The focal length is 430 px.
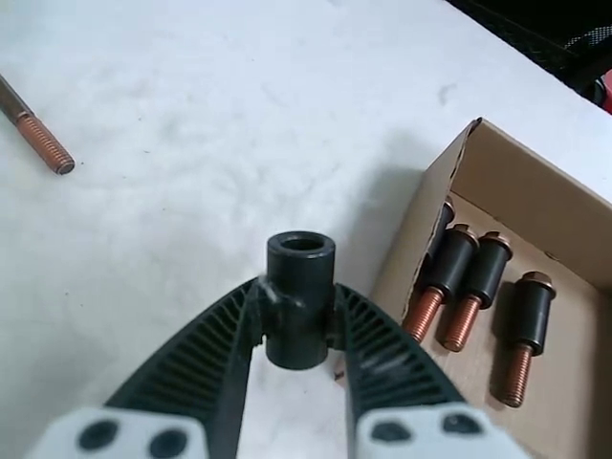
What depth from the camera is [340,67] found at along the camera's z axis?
11.07 inches

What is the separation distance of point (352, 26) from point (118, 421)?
300 mm

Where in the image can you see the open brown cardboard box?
(535, 195)

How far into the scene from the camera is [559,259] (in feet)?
0.840

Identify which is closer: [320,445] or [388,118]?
[320,445]

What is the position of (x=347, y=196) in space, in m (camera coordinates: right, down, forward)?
(0.017, -0.018, 0.230)

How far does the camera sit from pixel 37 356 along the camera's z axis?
149 millimetres

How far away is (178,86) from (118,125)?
41 mm

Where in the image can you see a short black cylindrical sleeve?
(301, 259)

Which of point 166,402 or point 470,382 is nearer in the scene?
point 166,402

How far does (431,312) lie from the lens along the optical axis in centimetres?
20.0

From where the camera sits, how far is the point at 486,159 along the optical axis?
23.0 cm

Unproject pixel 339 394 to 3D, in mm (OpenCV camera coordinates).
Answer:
(10, 69, 181)

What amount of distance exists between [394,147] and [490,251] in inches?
3.29

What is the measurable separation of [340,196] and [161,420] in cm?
16.6

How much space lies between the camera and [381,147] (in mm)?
257

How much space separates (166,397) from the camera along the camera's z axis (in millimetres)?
84

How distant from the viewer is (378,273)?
8.39 inches

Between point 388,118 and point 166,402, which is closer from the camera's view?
point 166,402
